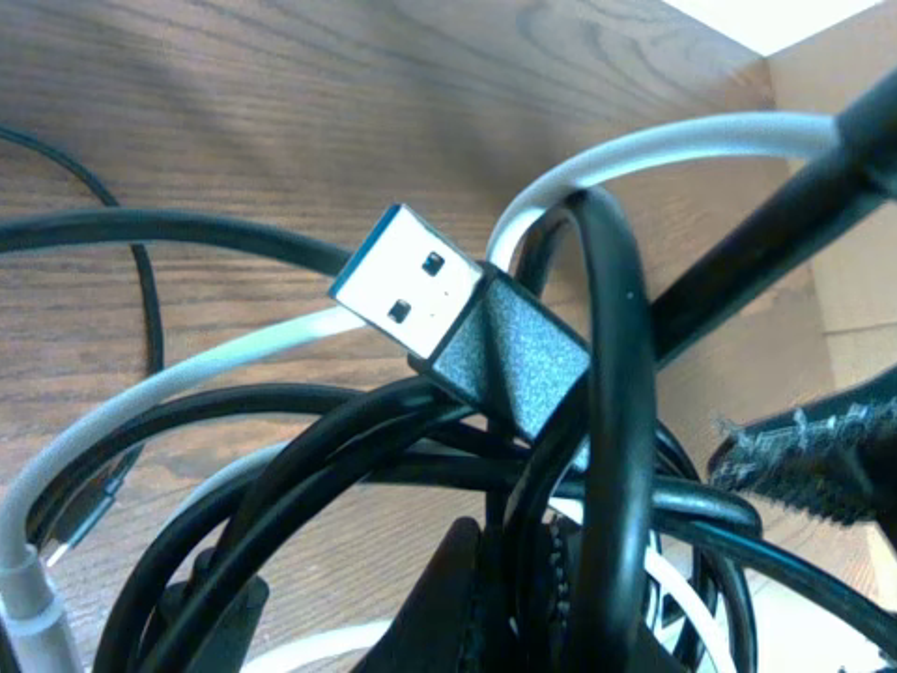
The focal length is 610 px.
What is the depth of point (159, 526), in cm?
23.6
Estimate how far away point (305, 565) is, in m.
0.276
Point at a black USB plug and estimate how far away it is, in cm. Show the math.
Pixel: (492, 346)
Edge pixels: (361, 247), (562, 397)
Span in pixels = √((562 - 361)² + (397 - 247)²) = 251 px
Actual span ≈ 3.5 cm
Depth = focal length · actual span / span in pixels = 610 · 3.5 / 251 = 8.5 cm
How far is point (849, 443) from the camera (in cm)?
13.2
